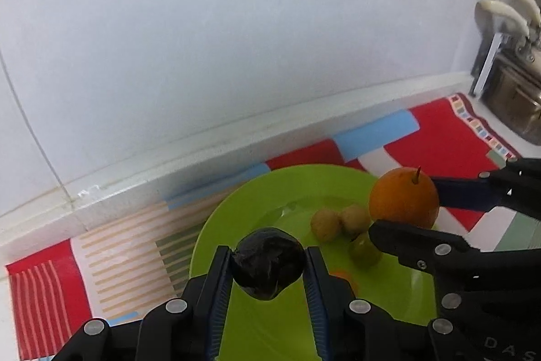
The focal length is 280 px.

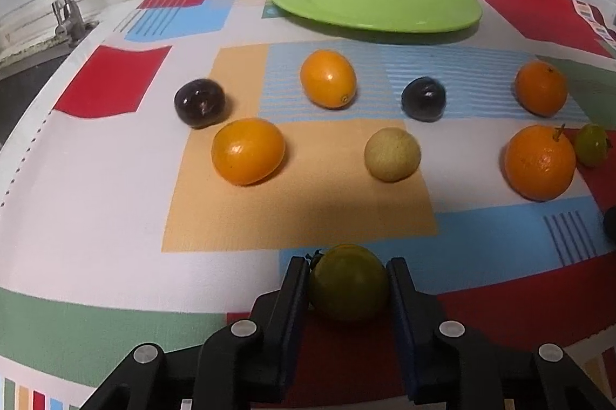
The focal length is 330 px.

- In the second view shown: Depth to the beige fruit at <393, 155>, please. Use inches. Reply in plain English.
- From where the picture was taken, the beige fruit at <393, 155> is about 6.0 in away.
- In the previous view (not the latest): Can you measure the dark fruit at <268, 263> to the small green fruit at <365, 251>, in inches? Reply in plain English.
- The small green fruit at <365, 251> lies at a distance from the dark fruit at <268, 263> of about 5.3 in.
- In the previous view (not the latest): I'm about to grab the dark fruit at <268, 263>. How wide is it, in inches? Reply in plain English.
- To grasp the dark fruit at <268, 263>, the gripper must open about 1.1 in.
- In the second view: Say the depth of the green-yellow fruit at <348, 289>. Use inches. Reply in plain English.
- The photo places the green-yellow fruit at <348, 289> at a depth of 4.0 in.
